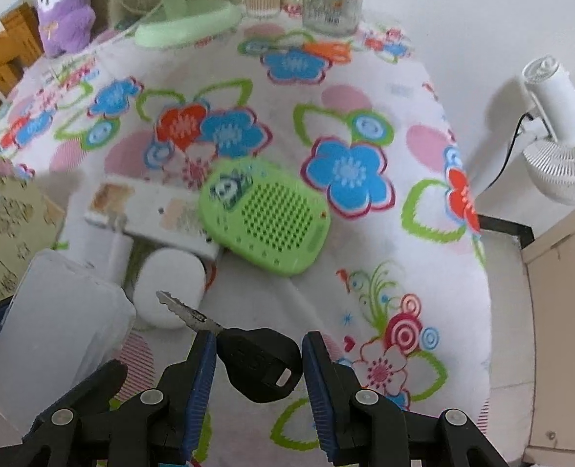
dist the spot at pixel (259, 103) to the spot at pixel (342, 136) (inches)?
About 3.6 in, straight-line.
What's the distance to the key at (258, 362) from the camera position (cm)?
The depth is 11.4 cm.
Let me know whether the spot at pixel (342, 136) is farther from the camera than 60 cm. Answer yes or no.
no
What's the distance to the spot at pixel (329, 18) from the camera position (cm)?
About 33.7 cm.
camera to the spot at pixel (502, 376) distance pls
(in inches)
About 33.0 in from the camera.
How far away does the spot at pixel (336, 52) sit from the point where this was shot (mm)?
I'd say 346 mm.
